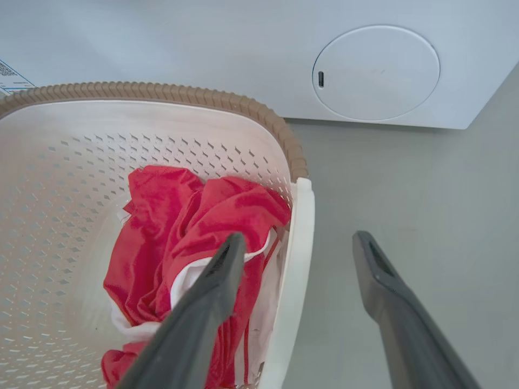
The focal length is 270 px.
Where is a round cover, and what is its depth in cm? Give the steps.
Position in the image: (375, 73)
Opposite edges: (312, 73), (439, 73)
Apparent size = 439 - 312 = 127 px
Real size ~ 10.7 cm
Distance from the camera = focal length * real size / apparent size = 270 * 10.7 / 127 = 22.7 cm
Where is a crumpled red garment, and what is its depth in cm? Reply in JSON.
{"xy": [175, 227], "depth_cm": 23.6}
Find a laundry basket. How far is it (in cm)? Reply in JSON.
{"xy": [137, 91], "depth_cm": 18.7}
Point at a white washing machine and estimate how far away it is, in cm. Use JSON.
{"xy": [164, 37], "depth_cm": 22.8}
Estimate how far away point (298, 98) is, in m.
0.27
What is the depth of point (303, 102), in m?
0.28
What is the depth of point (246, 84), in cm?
26.5
